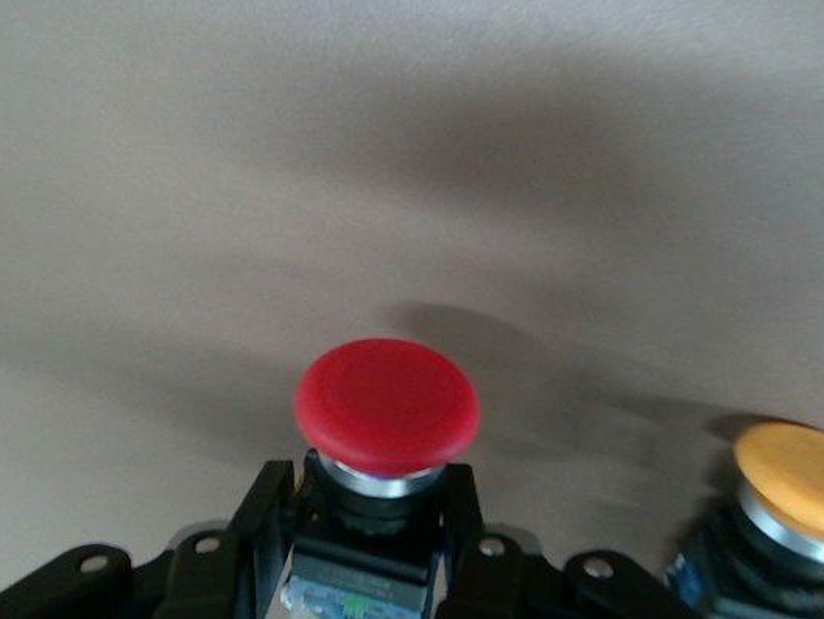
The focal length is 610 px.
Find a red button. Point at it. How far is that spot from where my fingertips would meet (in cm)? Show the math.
Where the fingertips would meet: at (370, 499), depth ≈ 16.4 cm
Red button: at (383, 406), depth ≈ 12.6 cm
Ahead = object depth − fingertip depth = 12.6 − 16.4 = -3.8 cm
Right of the fingertips ≈ 0.5 cm
Down from the fingertips ≈ -3.3 cm
Distance = √(ahead² + right² + down²) = √((-3.8)² + 0.5² + (-3.3)²) = 5.1 cm
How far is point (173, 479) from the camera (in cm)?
22.8
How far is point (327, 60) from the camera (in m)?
0.161
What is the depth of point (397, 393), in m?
0.129
